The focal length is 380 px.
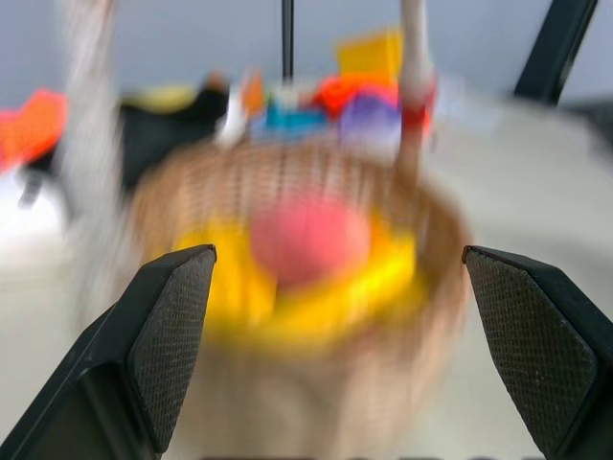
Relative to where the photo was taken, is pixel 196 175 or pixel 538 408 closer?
pixel 538 408

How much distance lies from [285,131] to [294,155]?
0.26 metres

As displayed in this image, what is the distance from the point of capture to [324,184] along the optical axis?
29.6cm

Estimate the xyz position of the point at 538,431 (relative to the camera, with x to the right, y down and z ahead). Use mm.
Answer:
(44, 38, 71)

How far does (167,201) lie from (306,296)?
0.12 metres

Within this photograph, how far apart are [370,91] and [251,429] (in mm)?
449

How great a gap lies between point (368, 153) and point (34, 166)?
26.8 centimetres

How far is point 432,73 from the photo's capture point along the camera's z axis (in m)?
0.22

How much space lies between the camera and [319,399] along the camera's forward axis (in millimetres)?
165

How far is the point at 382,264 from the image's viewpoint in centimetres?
19.9

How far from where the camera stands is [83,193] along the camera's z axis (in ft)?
0.46

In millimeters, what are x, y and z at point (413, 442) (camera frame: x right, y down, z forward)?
(59, 116, 206)

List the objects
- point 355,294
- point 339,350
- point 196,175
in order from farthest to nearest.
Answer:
point 196,175, point 355,294, point 339,350

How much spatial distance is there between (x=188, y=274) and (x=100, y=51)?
0.09 metres

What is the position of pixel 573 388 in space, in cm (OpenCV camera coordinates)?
(4.4, 2.6, 6.2)

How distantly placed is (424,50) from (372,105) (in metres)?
0.28

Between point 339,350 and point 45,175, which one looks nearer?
point 339,350

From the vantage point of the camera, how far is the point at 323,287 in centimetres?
19.9

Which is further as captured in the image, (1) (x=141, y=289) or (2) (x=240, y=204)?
(2) (x=240, y=204)

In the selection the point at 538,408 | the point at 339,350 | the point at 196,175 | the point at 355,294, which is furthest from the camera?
the point at 196,175

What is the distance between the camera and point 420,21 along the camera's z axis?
0.657 feet

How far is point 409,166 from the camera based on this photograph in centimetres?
26.1

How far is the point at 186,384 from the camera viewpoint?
0.08 m
